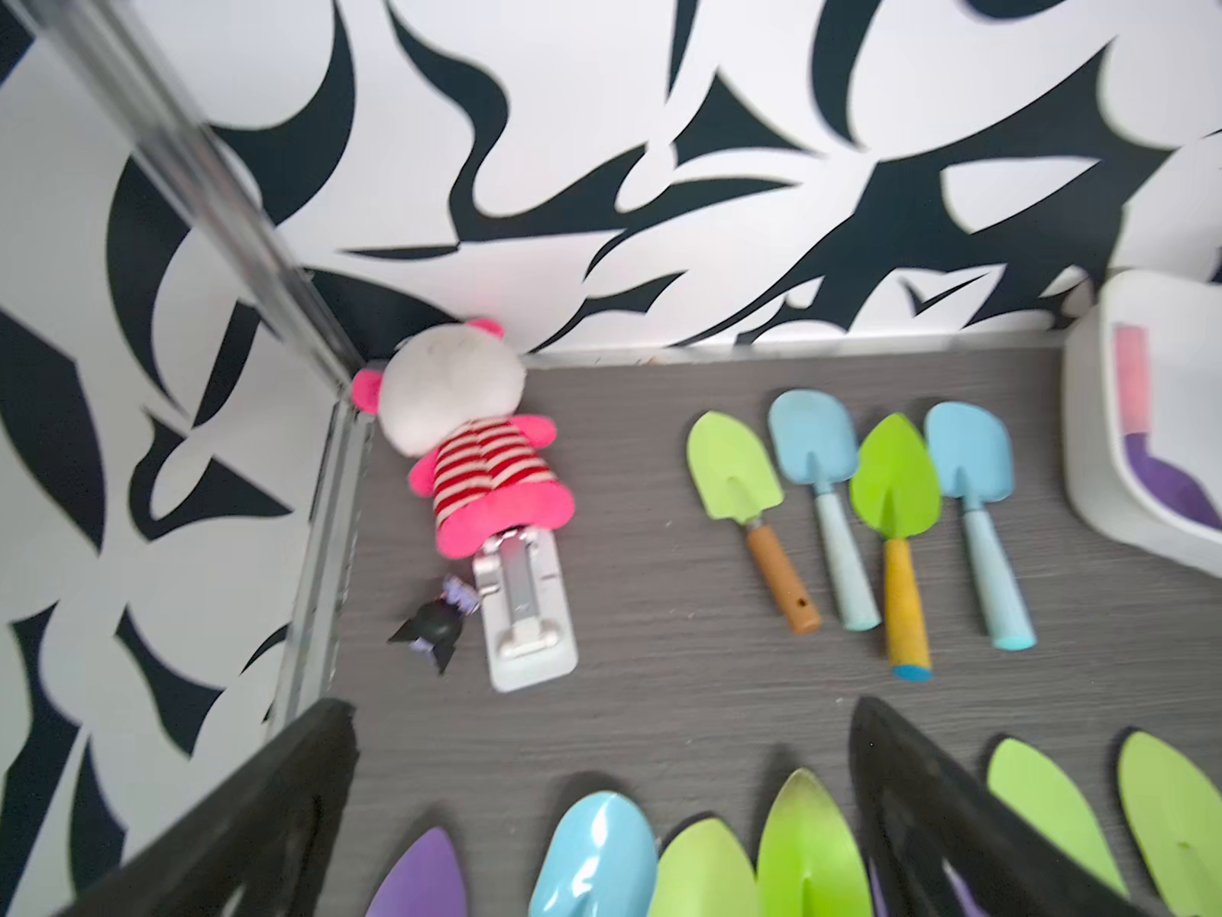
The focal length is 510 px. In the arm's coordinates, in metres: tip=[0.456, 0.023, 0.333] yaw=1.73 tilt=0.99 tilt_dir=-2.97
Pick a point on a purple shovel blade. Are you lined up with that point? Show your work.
Purple shovel blade: at (424, 889)
Where the gripper would land if lowered straight down: (600, 749)
Gap right in the picture ≈ -0.116 m
Gap up in the picture ≈ -0.075 m
Picture right, in the arm's axes = (cos(yaw), sin(yaw)) = (cos(1.73), sin(1.73)) = (-0.159, 0.987)
Picture up, in the arm's axes = (-sin(yaw), cos(yaw)) = (-0.987, -0.159)
Move = gap right × picture right + gap up × picture up = -0.116 × (-0.159, 0.987) + (-0.075) × (-0.987, -0.159) = (0.092, -0.103) m
Target = tip + move = (0.456, 0.023) + (0.092, -0.103) = (0.548, -0.080) m
Distance to move = √(0.092² + (-0.103)²) = 0.138 m
Lined up (within 0.02 m)? 0.138 ≥ 0.02, so no
